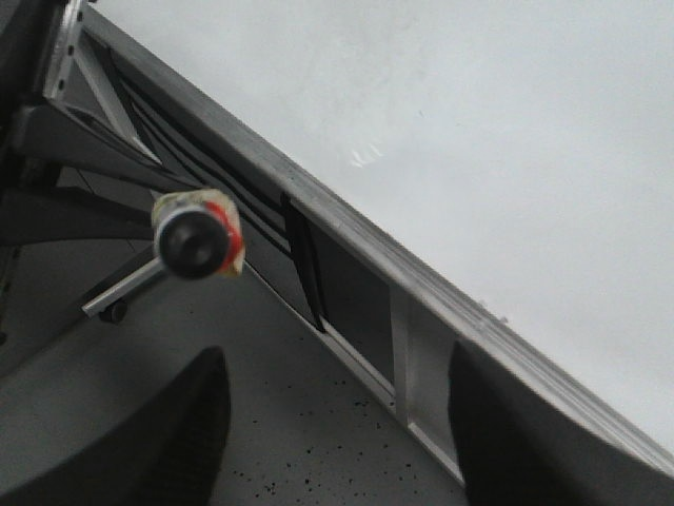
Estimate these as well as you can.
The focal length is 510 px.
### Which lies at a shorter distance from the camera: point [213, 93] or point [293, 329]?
point [213, 93]

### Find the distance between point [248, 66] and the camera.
37.0 cm

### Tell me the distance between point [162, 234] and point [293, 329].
113.4 cm

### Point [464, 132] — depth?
27.2 cm

